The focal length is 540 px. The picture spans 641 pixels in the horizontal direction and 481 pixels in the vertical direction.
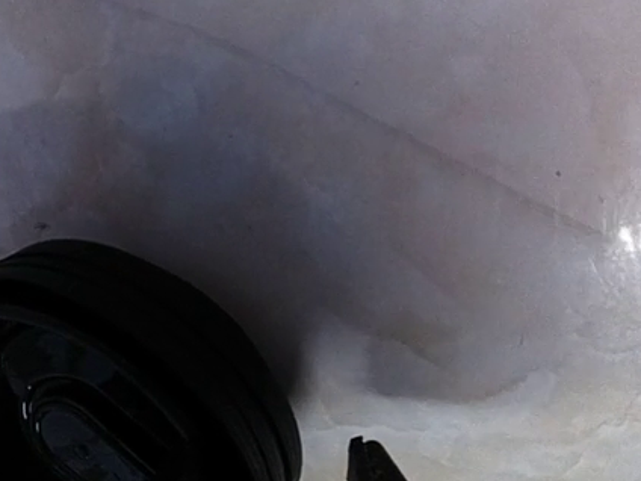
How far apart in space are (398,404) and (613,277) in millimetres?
52

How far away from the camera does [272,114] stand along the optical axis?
89 millimetres

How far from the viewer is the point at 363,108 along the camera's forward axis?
83 millimetres

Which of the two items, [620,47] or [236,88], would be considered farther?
[236,88]

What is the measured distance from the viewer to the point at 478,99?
3.03 inches

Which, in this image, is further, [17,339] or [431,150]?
[17,339]

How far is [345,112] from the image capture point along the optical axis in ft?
0.277

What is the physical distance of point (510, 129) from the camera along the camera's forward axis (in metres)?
0.078

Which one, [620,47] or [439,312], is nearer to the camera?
[620,47]

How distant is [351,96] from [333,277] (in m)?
0.035

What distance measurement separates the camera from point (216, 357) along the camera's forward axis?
0.094 m

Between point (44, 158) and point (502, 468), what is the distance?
0.128m

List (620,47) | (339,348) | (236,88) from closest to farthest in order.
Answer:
(620,47)
(236,88)
(339,348)

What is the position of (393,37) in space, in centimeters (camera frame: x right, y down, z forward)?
(1.2, -3.0, 7.6)

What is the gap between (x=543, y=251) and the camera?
0.085 m

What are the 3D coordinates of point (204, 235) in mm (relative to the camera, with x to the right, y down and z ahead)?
(-23, -1, 106)

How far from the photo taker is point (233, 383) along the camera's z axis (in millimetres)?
94

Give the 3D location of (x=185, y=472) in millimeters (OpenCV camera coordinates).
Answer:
(-22, 39, 82)

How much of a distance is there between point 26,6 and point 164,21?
0.117ft

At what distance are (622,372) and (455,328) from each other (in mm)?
35

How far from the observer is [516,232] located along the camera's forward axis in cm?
8.5

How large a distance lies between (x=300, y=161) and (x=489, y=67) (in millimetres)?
36

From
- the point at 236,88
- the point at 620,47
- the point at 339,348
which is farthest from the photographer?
the point at 339,348
